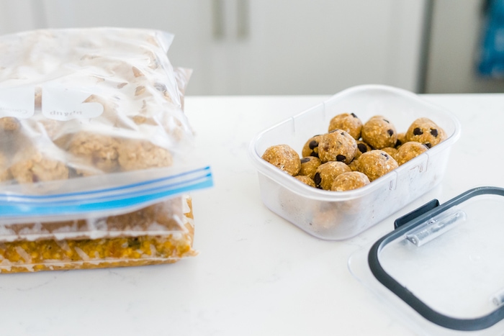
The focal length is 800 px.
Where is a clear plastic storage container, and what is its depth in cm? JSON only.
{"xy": [367, 197], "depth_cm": 66.8}
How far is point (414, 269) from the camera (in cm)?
63.6
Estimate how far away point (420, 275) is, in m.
0.63
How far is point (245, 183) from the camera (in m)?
0.77
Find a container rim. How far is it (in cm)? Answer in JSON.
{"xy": [359, 191], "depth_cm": 65.3}
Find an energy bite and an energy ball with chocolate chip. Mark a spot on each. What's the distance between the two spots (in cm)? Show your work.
Energy bite: pixel (37, 168), depth ≈ 61.9 cm
Energy ball with chocolate chip: pixel (376, 164), depth ≈ 68.5 cm
Offset across the image ≈ 27.1 cm
Depth offset = 68.5 − 61.9 = 6.6 cm
Straight-line distance = √(offset across the image² + depth offset²) = √(27.1² + 6.6²) = 27.9 cm
